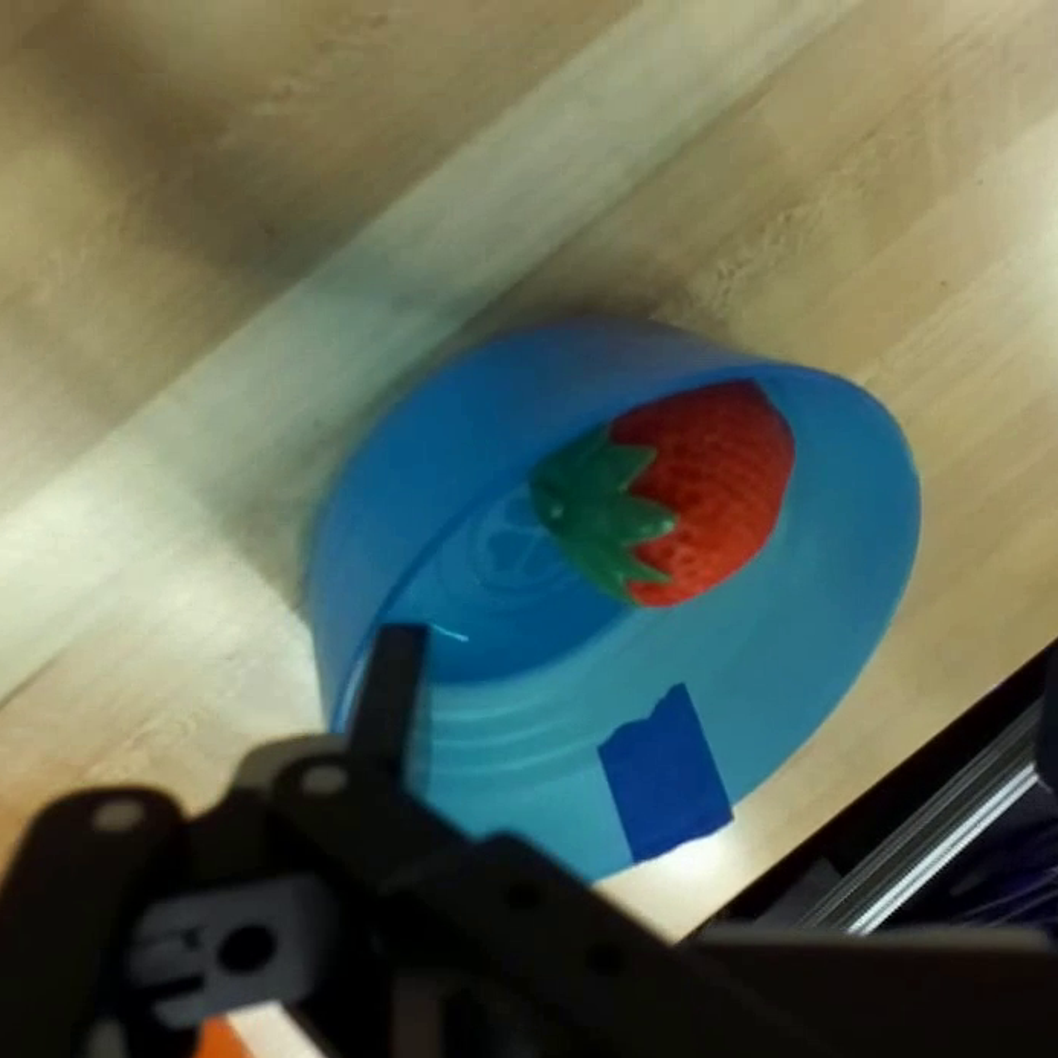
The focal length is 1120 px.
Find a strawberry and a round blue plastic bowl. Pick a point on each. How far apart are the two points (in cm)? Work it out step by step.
Strawberry: at (660, 493), depth ≈ 18.6 cm
Round blue plastic bowl: at (612, 715), depth ≈ 25.6 cm
Difference across the image ≈ 4.7 cm
Depth difference = 25.6 − 18.6 = 7.0 cm
Distance = √(difference across the image² + depth difference²) = √(4.7² + 7.0²) = 8.4 cm
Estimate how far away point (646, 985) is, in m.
0.08
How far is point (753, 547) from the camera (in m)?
0.20
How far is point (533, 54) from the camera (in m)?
0.18
